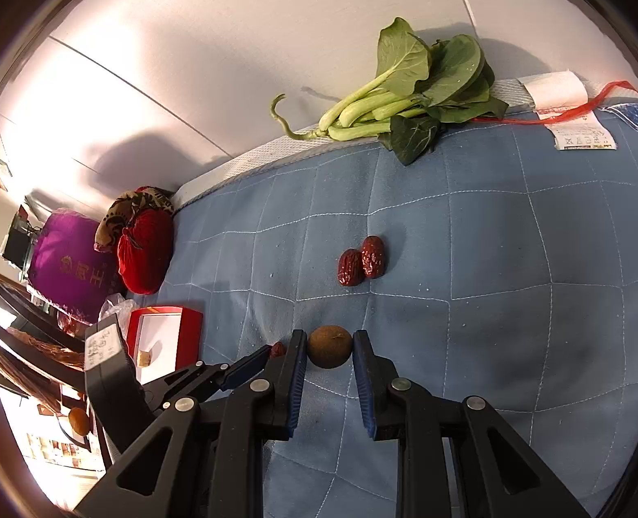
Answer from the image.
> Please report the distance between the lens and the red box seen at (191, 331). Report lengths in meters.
0.261 meters
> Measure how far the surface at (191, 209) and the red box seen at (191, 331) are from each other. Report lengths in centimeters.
23.2 centimeters
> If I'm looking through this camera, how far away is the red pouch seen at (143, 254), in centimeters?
35.5 centimeters
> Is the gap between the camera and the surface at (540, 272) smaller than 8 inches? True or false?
true
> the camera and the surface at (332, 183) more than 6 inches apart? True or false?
true
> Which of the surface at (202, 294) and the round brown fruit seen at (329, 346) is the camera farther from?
the surface at (202, 294)
